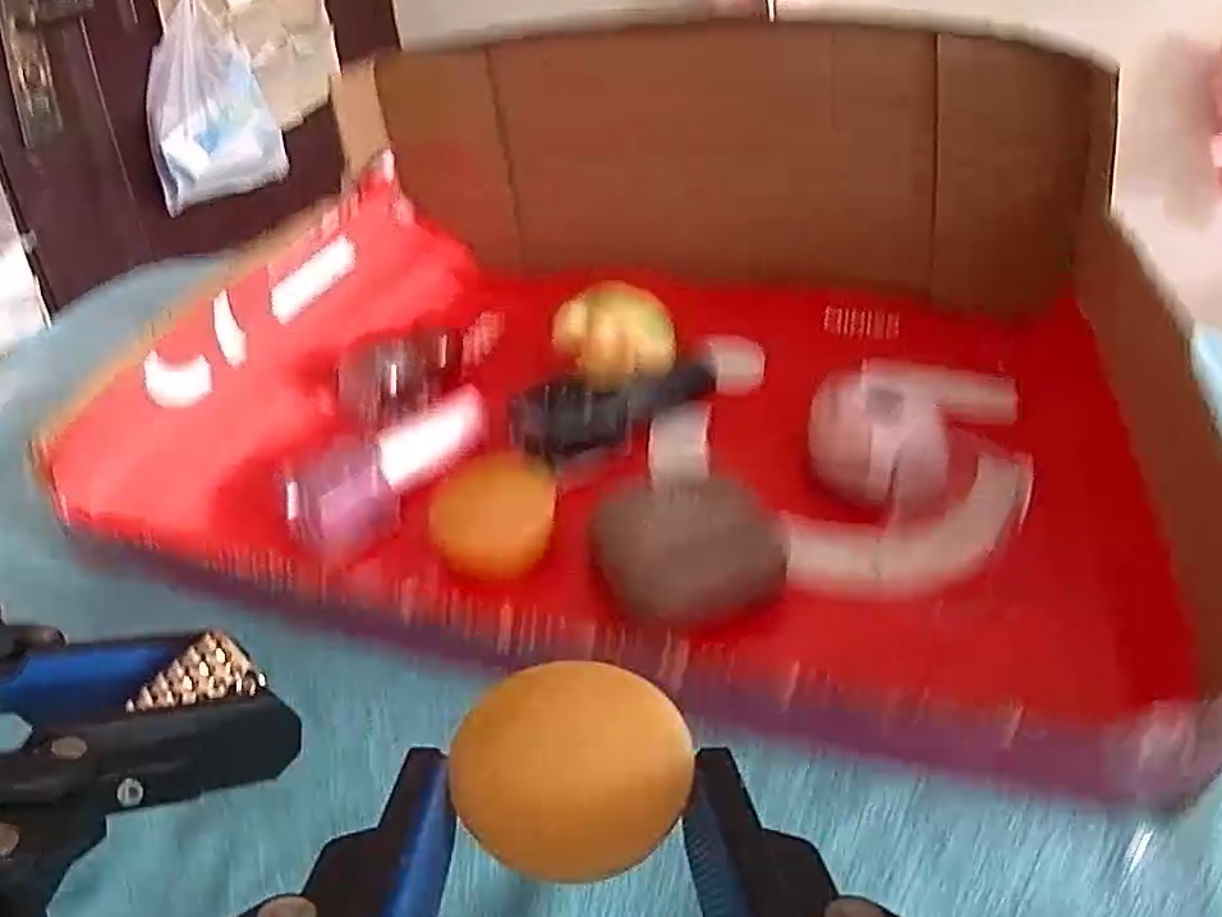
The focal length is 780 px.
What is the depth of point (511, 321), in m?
0.357
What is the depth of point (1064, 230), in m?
0.270
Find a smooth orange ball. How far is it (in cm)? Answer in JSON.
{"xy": [572, 773], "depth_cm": 10.4}
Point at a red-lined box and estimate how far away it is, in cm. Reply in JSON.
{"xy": [1191, 504], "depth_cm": 14.9}
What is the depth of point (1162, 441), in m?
0.173
